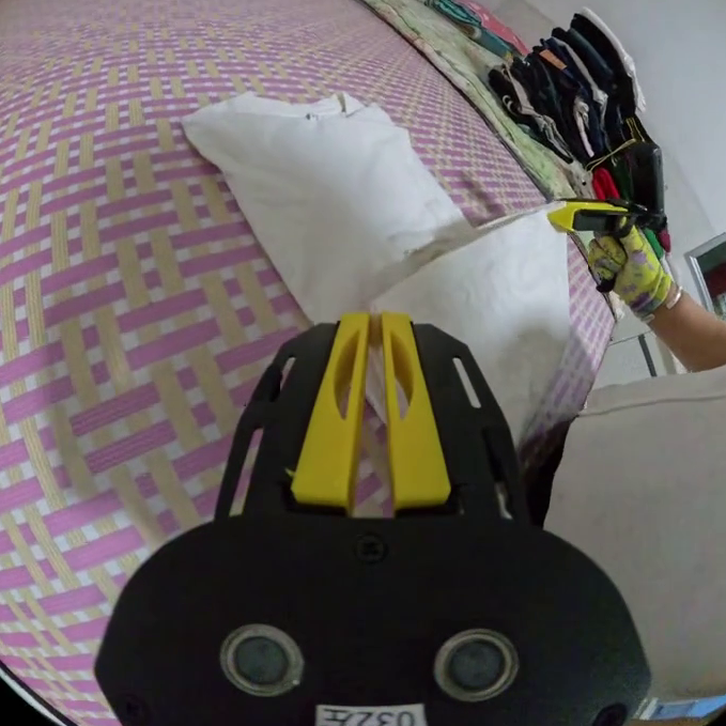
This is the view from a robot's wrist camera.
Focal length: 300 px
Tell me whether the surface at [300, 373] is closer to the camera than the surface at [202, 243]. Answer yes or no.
Yes.

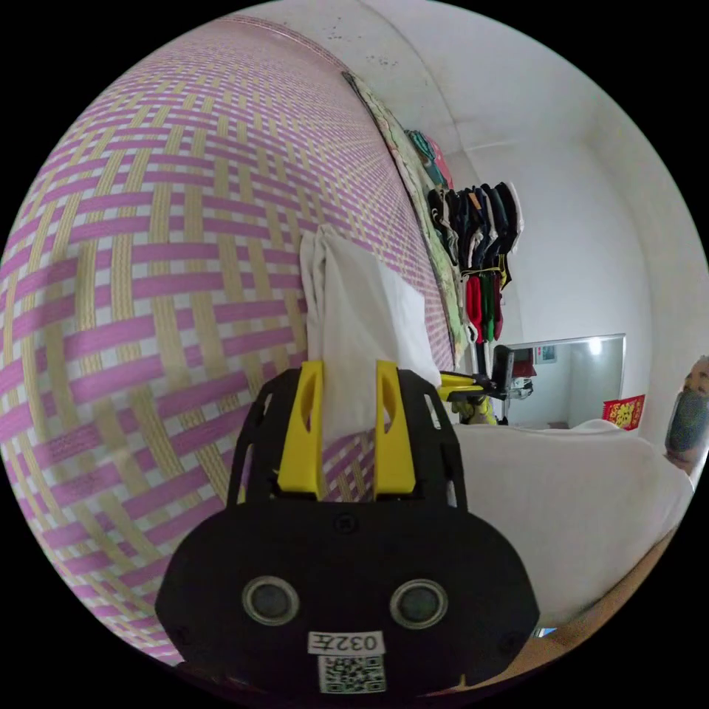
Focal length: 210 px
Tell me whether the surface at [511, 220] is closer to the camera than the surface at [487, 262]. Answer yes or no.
Yes.

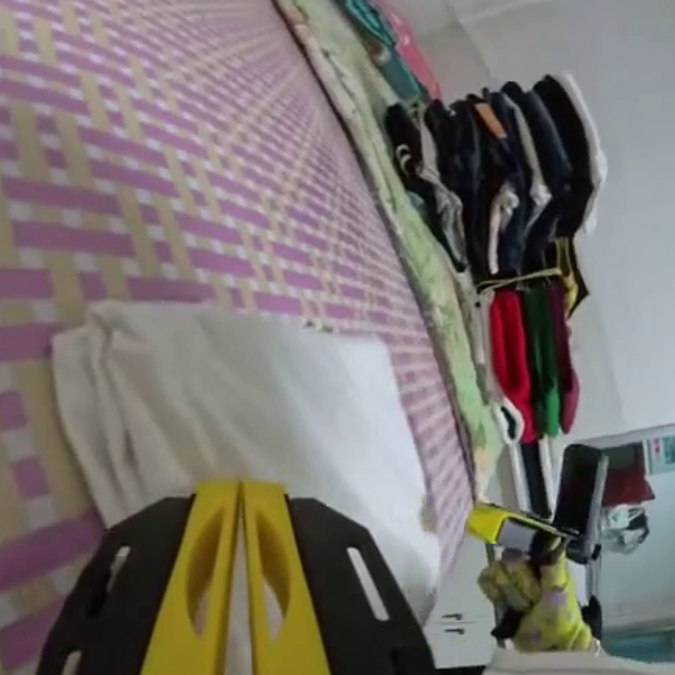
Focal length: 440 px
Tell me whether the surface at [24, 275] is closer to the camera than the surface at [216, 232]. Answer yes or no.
Yes.

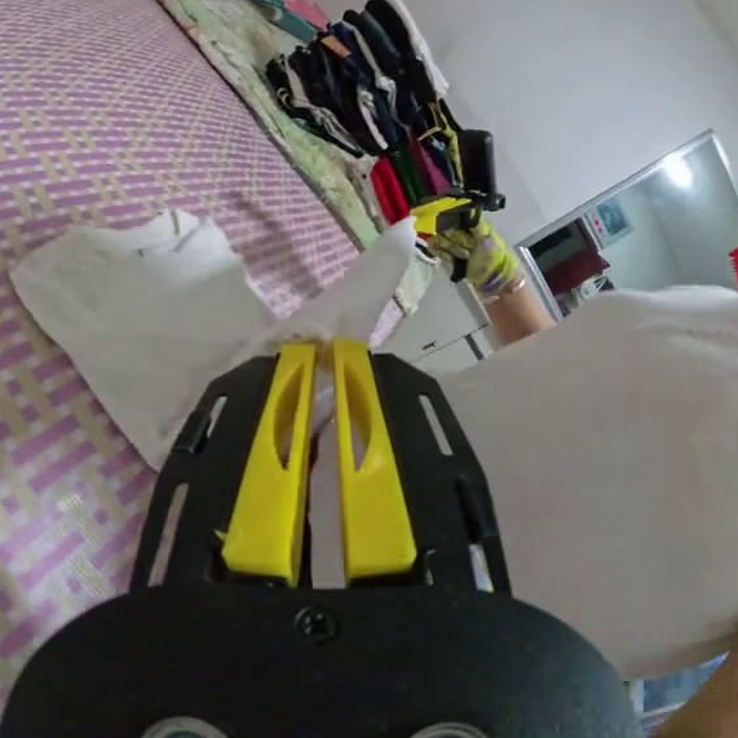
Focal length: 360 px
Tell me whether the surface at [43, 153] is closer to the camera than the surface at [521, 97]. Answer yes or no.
Yes.

